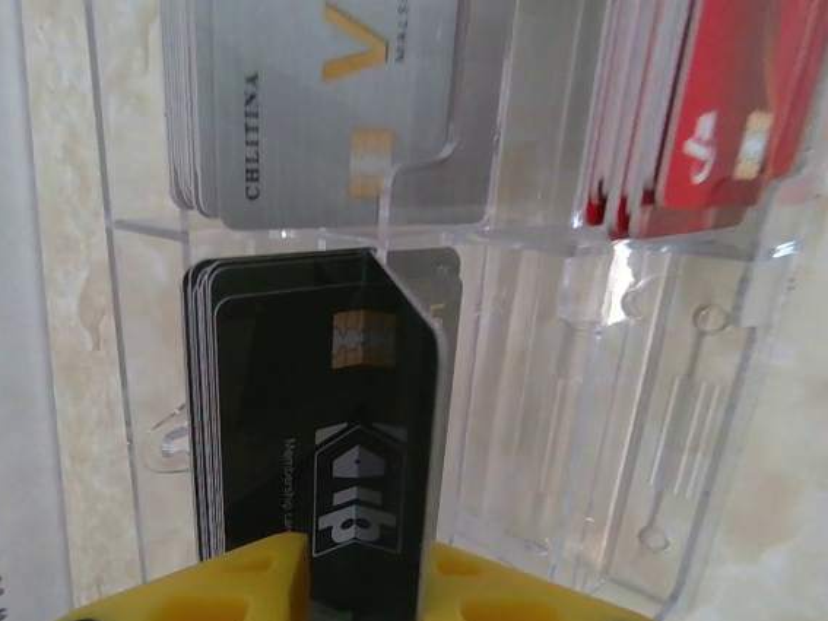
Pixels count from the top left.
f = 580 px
measured fingertip distance to the black card at (368, 439): 2.2 centimeters
left or right from the gripper to the red cards at (711, 117): right
Tool tip up/down in camera frame to the red cards at (711, 117): up
the red cards at (711, 117) forward offset from the gripper tips along the tool axis: 2.6 centimeters
